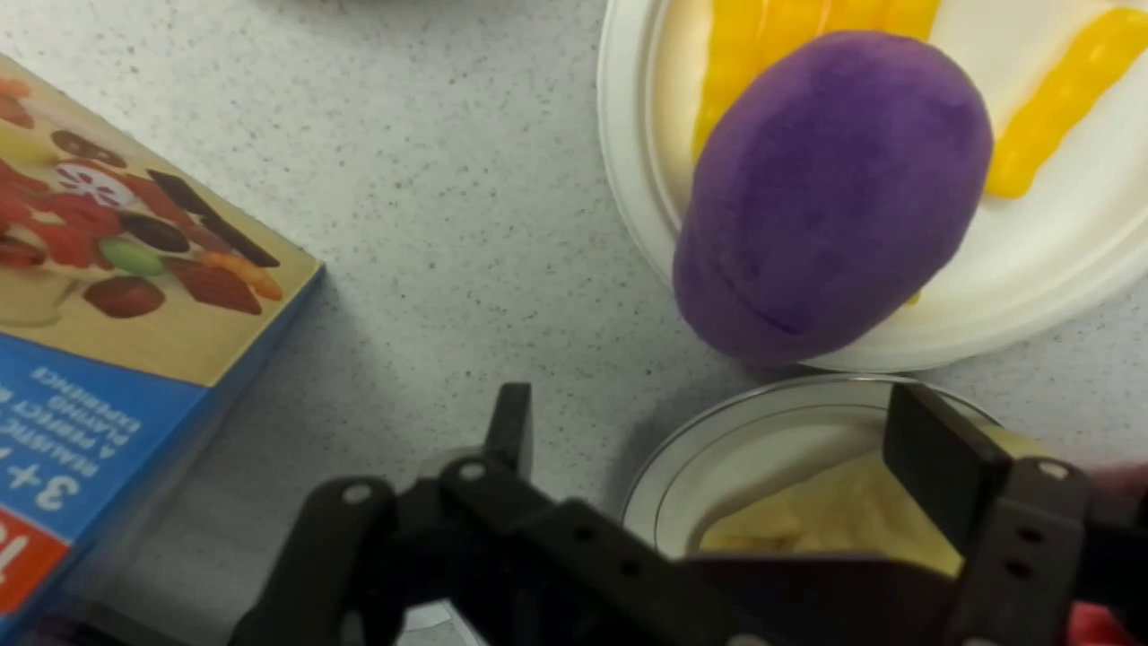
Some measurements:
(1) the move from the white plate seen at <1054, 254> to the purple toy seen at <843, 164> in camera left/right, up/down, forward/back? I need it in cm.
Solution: Left by 9.2 cm, up by 0.9 cm, back by 7.2 cm.
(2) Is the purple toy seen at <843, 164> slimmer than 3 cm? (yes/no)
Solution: No.
